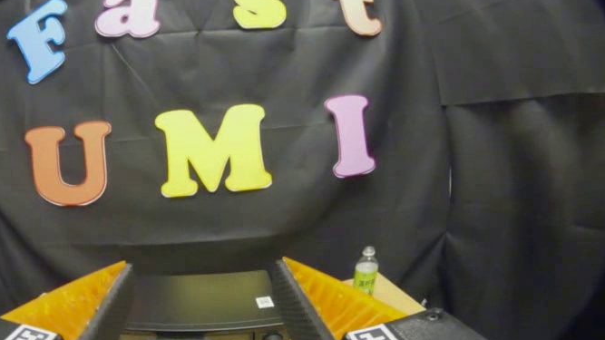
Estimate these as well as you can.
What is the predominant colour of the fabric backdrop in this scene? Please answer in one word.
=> Black
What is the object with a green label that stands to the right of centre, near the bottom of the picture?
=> A plastic bottle
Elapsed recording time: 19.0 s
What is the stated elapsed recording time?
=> 19.0 s
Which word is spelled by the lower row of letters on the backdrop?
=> UMI
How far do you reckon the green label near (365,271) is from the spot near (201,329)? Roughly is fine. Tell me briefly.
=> The distance is about 18 in.
